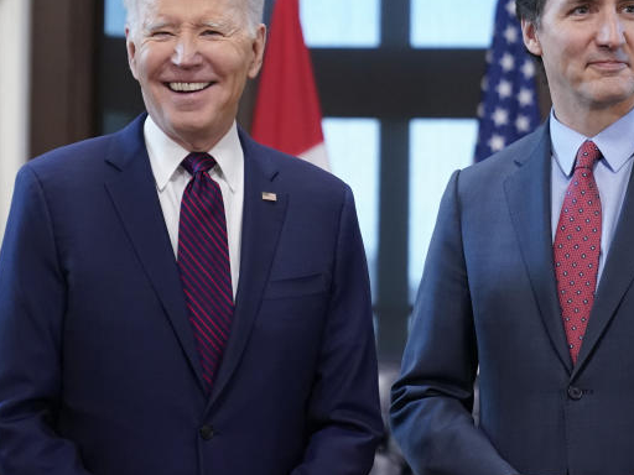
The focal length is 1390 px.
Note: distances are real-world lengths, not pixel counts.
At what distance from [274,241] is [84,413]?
36 cm

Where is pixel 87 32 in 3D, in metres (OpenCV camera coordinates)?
(-0.89, -0.80, 5.48)

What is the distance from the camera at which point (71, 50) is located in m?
5.47

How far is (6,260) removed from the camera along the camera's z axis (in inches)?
77.6

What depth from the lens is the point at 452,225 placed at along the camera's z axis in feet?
6.95

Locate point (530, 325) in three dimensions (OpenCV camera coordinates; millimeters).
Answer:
(303, 125, 1963)

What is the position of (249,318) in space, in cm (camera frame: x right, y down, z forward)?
(-9, 11, 195)

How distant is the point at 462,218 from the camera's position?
6.97 ft

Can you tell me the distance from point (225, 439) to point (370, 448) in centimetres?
21

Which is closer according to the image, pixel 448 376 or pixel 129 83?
pixel 448 376

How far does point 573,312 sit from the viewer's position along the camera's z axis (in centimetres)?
197

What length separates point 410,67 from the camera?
244 inches

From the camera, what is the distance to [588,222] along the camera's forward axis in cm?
200

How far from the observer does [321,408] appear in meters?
1.99

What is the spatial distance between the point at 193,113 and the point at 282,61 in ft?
11.8

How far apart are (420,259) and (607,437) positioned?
414cm

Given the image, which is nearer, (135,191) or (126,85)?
(135,191)

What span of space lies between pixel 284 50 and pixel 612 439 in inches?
150

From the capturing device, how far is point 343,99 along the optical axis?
6149 mm

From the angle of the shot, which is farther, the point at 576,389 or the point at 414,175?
the point at 414,175

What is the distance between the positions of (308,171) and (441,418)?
0.42 m
